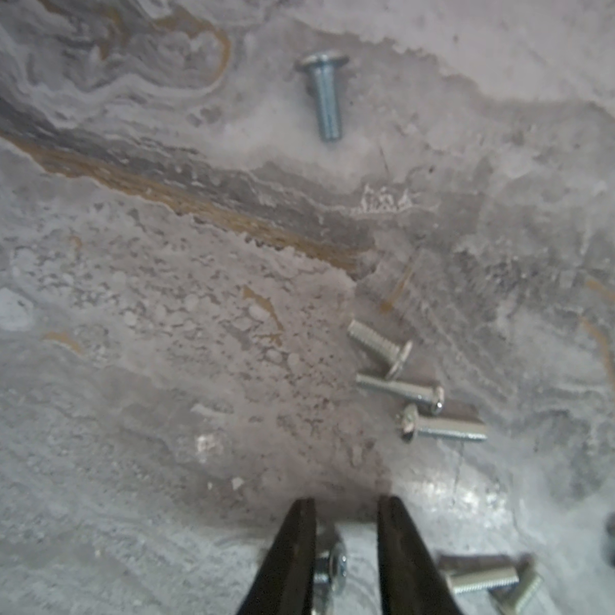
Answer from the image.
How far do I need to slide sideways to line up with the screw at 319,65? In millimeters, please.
The left/right displacement of the screw at 319,65 relative to the tool tip is 6mm to the left.

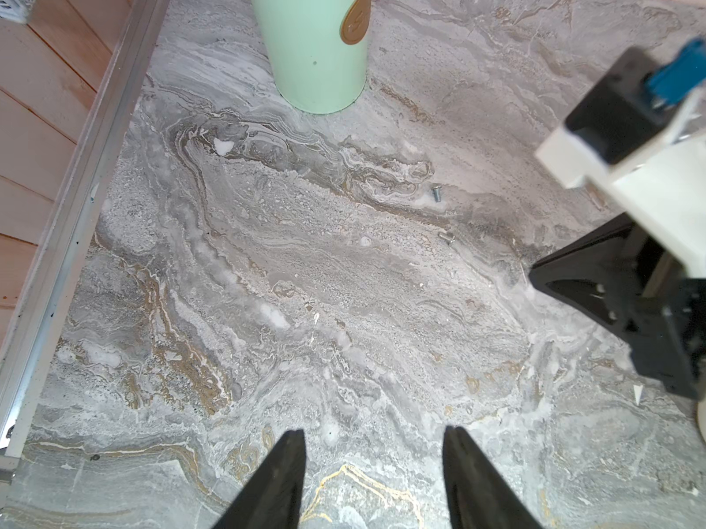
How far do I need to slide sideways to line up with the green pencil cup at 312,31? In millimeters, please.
The left/right displacement of the green pencil cup at 312,31 relative to the tool tip is 50mm to the left.

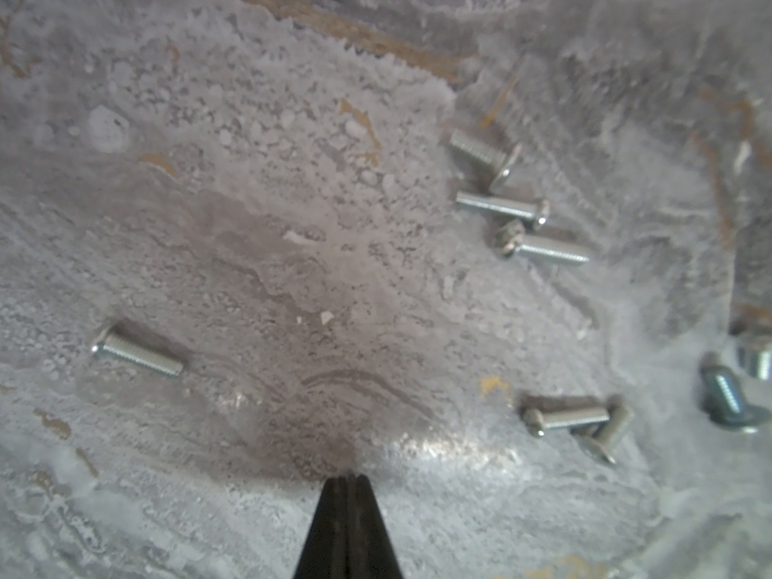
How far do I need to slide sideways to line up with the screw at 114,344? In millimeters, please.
The left/right displacement of the screw at 114,344 relative to the tool tip is 66mm to the left.

